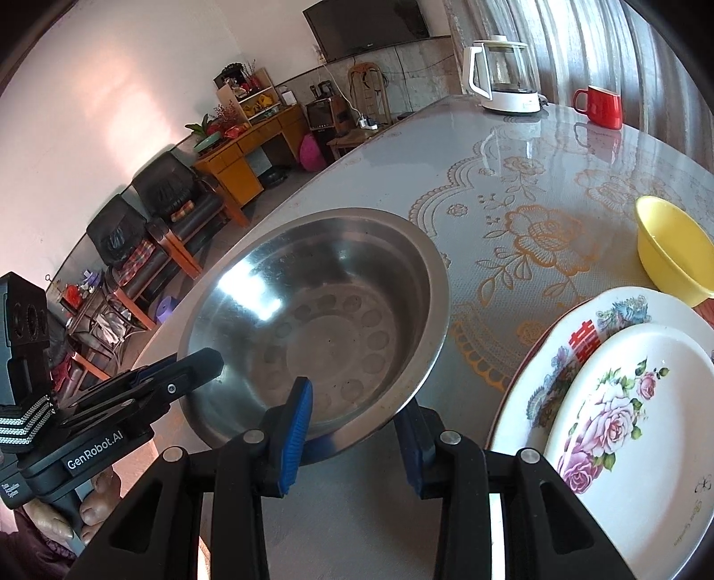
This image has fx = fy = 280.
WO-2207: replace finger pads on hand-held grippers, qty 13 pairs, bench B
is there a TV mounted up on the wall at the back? Yes, there is
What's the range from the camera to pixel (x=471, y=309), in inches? Depth: 6.6in.
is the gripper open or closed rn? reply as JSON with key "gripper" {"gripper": "open"}
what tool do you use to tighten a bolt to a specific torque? A torque wrench
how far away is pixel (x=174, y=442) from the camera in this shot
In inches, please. About 7.1in from the camera.
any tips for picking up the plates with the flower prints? Grip gently by the rim, don't drop
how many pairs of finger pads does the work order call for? The work order calls for 13 pairs of finger pads.
